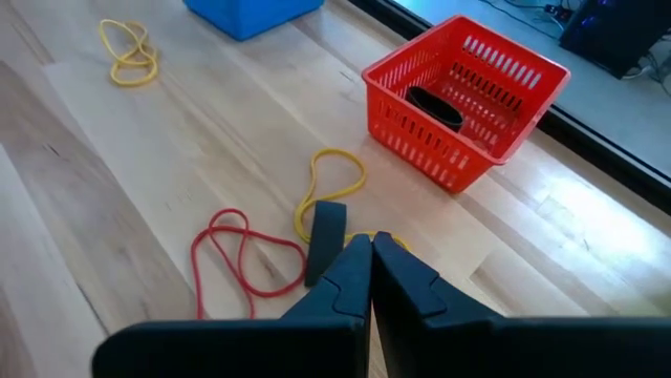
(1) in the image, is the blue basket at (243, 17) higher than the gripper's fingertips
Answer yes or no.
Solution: Yes.
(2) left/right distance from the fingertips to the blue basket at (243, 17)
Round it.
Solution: Left: 10 cm.
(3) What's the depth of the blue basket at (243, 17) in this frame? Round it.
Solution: 31 cm.
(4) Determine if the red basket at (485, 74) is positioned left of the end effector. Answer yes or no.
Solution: No.
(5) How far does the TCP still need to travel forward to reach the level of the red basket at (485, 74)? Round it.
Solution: 24 cm.
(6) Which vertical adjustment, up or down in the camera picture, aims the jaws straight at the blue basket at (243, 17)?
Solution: Up.
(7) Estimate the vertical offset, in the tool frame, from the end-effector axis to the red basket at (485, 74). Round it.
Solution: Up: 5 cm.
